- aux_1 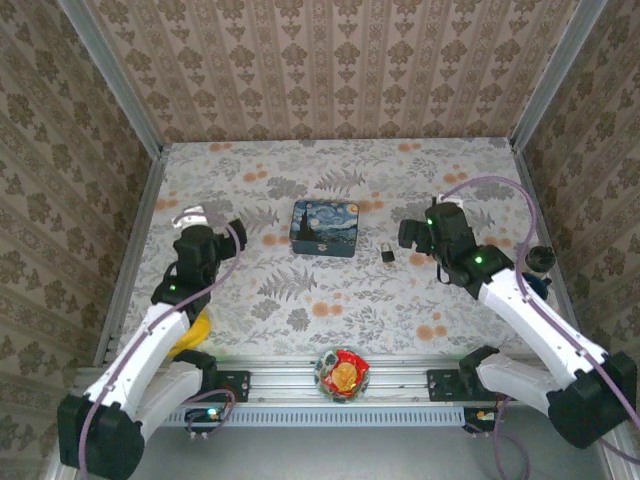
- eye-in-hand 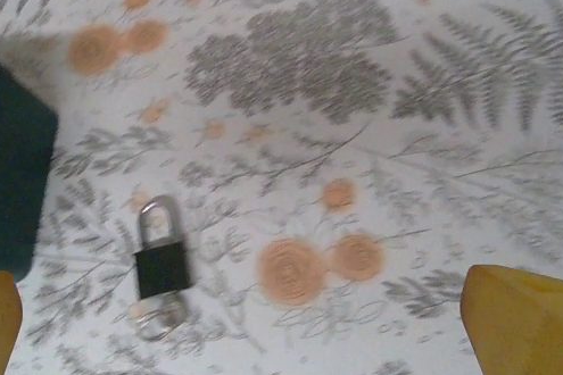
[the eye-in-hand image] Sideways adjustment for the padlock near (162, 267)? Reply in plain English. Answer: 1.7 inches left, roughly.
